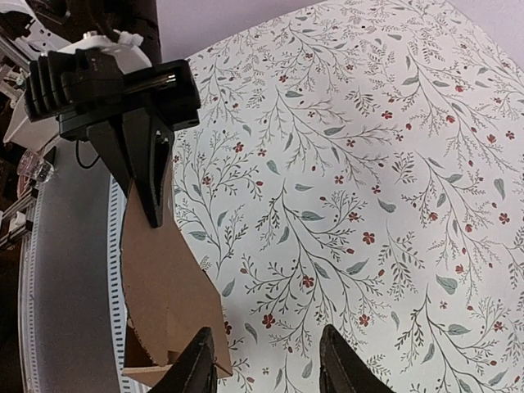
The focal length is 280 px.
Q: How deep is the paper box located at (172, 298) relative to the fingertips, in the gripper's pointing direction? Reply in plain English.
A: The along-axis distance from the fingertips to the paper box works out to 2.9 inches.
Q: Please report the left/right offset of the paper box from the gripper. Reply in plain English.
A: The off-center distance of the paper box from the gripper centerline is 2.6 inches left.
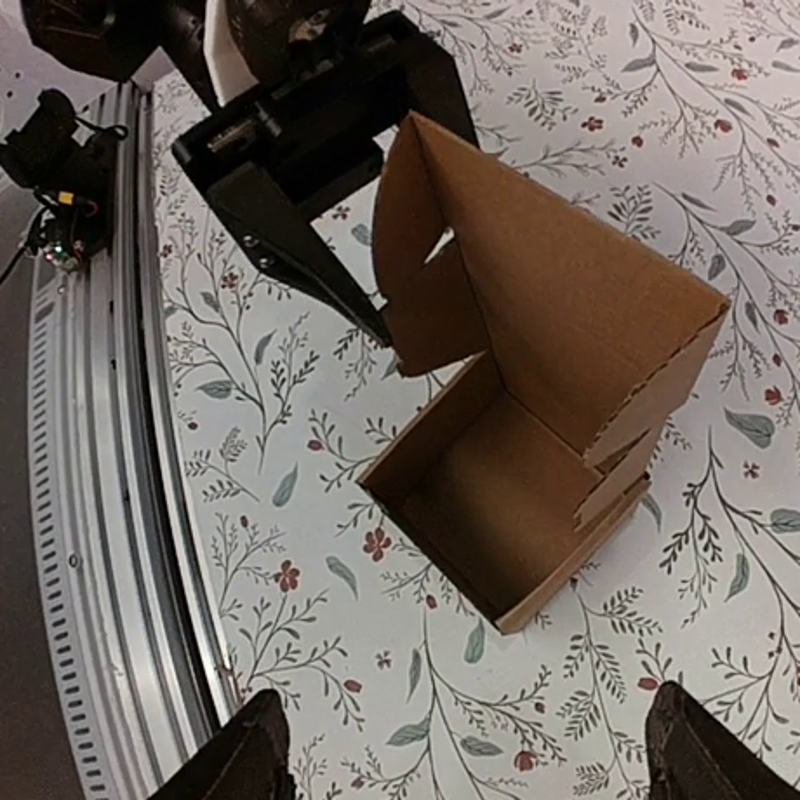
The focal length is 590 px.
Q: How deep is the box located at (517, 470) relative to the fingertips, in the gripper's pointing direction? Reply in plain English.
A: The along-axis distance from the fingertips to the box works out to 9.2 inches.
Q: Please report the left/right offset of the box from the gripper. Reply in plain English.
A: The off-center distance of the box from the gripper centerline is 1.3 inches right.
